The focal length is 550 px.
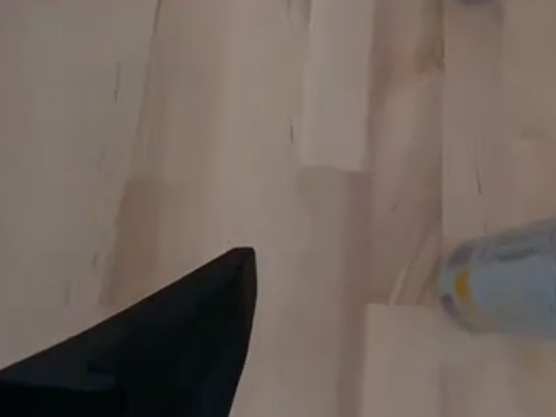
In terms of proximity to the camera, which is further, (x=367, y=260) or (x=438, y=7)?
(x=438, y=7)

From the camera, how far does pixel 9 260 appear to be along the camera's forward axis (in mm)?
300

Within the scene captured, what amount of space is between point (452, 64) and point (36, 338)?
29.0 cm

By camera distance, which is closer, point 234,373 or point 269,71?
point 234,373

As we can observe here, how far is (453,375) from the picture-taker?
0.32 metres

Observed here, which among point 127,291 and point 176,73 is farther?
point 176,73

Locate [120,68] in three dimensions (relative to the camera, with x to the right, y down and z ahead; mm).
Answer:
(-88, -80, 325)

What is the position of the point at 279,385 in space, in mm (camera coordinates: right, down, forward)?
(2, 96, 304)

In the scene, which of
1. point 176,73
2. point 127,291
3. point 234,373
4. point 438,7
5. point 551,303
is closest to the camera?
point 234,373

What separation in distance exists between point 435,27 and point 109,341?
0.34m

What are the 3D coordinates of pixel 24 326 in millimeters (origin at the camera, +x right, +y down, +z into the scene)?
(-124, 58, 295)

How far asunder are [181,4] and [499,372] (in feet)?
0.96

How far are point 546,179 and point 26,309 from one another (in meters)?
0.32

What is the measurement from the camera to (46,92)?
31.8 cm

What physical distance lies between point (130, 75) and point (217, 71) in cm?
4.8

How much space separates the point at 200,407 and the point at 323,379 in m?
0.23

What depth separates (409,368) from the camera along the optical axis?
0.31 metres

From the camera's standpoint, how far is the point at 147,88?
324 mm

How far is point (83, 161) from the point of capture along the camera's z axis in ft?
1.03

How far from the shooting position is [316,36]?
0.34 m

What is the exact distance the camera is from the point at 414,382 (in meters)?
0.31

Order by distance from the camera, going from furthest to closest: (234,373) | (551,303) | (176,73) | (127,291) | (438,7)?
(438,7)
(176,73)
(127,291)
(551,303)
(234,373)

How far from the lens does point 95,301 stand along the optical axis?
30.1cm
